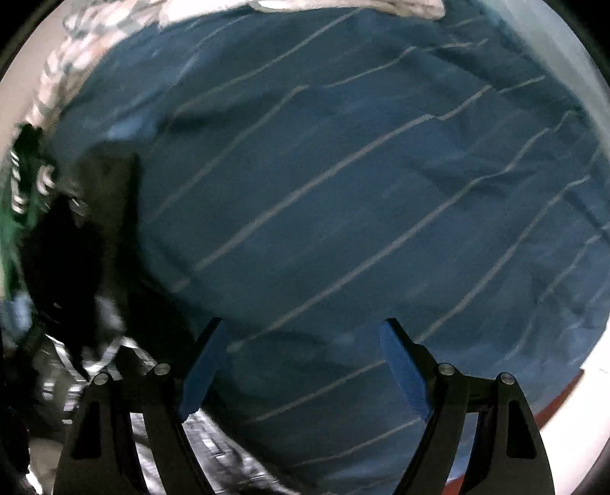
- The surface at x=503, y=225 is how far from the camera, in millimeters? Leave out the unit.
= 120
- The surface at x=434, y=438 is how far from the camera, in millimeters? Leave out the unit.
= 41
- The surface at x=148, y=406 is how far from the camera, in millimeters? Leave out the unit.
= 49
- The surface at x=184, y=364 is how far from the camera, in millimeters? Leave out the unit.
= 73
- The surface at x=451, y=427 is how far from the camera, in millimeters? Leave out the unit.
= 42
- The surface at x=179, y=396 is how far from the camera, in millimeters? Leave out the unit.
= 59
